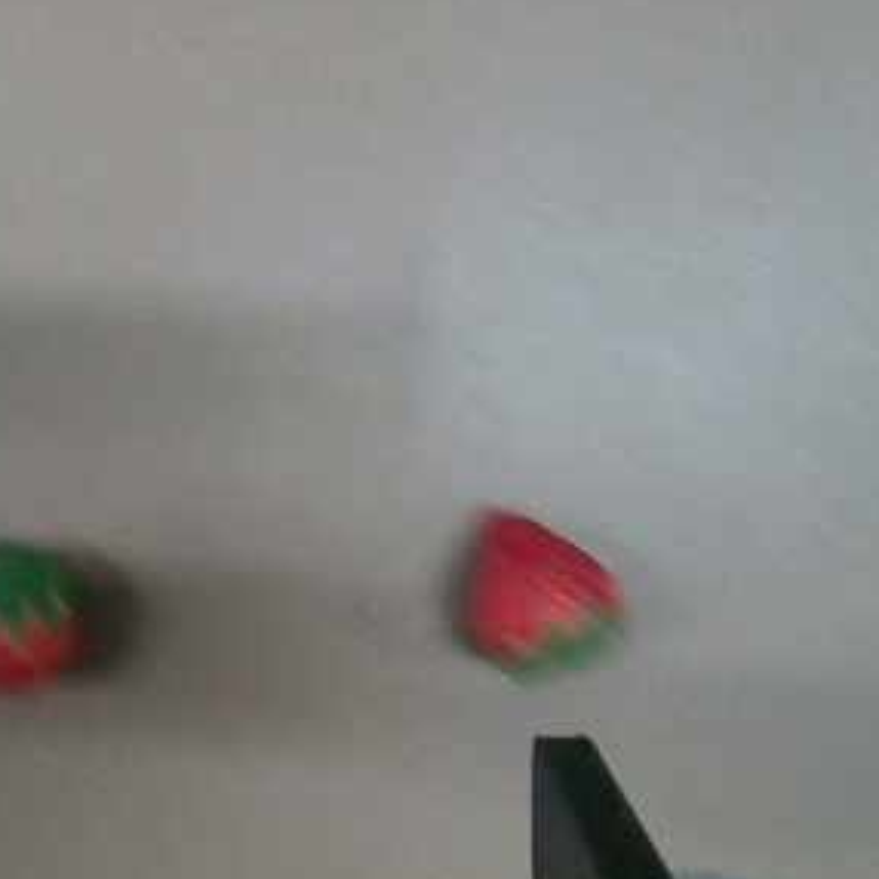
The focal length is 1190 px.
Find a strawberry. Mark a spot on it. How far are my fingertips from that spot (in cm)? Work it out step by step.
Where the fingertips would meet: at (184, 763), depth ≈ 16.4 cm
Strawberry: at (545, 603), depth ≈ 25.1 cm
Ahead = object depth - fingertip depth = 25.1 - 16.4 = 8.7 cm
Right of the fingertips ≈ 7.0 cm
Down from the fingertips ≈ -0.2 cm
Total distance = √(ahead² + right² + down²) = √(8.7² + 7.0² + (-0.2)²) = 11.2 cm
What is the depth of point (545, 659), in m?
0.25
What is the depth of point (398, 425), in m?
0.28
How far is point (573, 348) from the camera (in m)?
0.27
